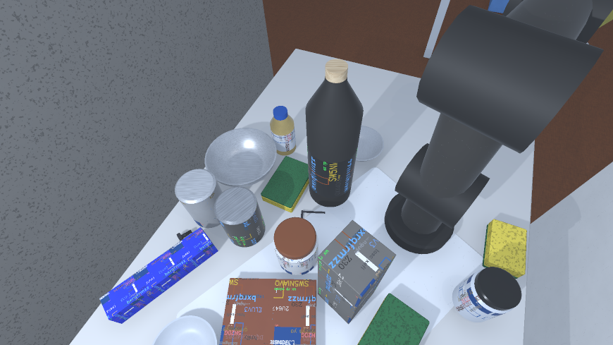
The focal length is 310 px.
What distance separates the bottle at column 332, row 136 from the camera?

17.9 inches

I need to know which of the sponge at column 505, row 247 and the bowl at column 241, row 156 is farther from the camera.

the bowl

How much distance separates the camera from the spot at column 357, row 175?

26.8 inches

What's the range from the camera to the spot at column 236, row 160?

28.0 inches

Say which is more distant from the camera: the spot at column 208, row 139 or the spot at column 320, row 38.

the spot at column 320, row 38

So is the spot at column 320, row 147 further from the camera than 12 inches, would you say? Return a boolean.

true

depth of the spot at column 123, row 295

20.2 inches

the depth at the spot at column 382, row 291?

21.3 inches

